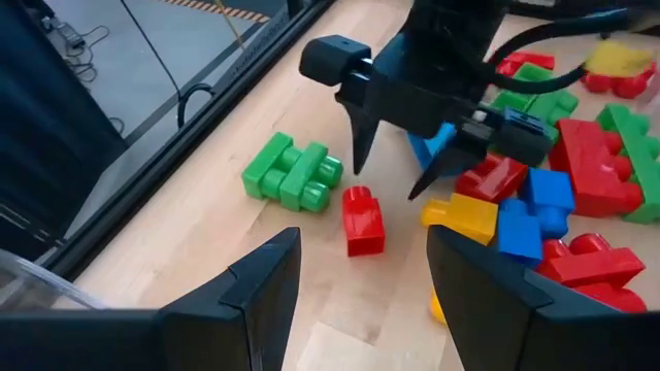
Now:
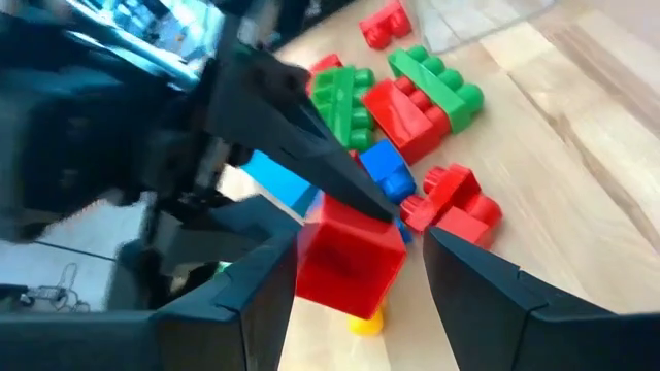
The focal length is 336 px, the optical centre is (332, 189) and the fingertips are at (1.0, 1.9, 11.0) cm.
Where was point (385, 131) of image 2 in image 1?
[570, 167]
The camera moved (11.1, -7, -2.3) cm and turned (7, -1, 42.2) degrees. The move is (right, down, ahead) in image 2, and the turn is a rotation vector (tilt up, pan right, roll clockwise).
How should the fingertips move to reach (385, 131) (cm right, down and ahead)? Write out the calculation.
In image 1: (570, 167)
Lens distortion: small
Corrected for the turn = (570, 167) rotated by (-7, 1, -42.2) degrees = (510, 51)
Shift in x = 510 - 385 = 125 px
Pixels from centre = 510 - 332 = 178 px
Depth = (focal length × move right - pixels from centre × move ahead) / shift = (336 × 11.1 - 178 × (-2.3)) / 125 = (3729.6 - (-409.4)) / 125 = 4139 / 125 = 33.1 cm
Right of the camera = (x - centre x) × depth / focal length = (385 - 332) × 33.1 / 336 = 5.2 cm
Down from the camera = (y - centre y) × depth / focal length = (131 - 189) × 33.1 / 336 = -5.7 cm
Offset = (right, down, depth) - fingertips = (5.2, -5.7, 33.1) - (1.0, 1.9, 11.0) = (4.2, -7.6, 22.1) cm
Between the fingers? no
